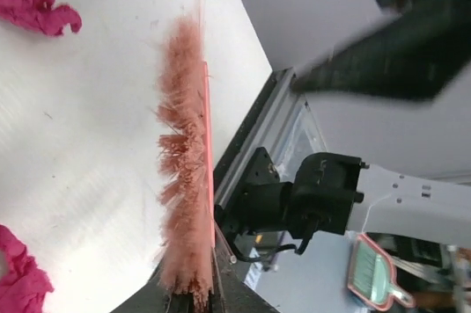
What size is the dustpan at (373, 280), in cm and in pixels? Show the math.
Real span: about 15.4 cm
Edges: (354, 243), (388, 308)
Apparent span = sqrt((388 - 354)^2 + (308 - 243)^2) = 73 px
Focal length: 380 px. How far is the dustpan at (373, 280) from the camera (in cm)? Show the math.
Depth = focal length * real span / apparent span = 380 * 15.4 / 73 = 80.2 cm
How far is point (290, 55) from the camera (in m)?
0.651
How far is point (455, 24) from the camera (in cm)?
17.8
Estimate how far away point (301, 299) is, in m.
0.622
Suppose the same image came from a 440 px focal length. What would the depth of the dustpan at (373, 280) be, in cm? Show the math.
Depth = focal length * real span / apparent span = 440 * 15.4 / 73 = 92.8 cm
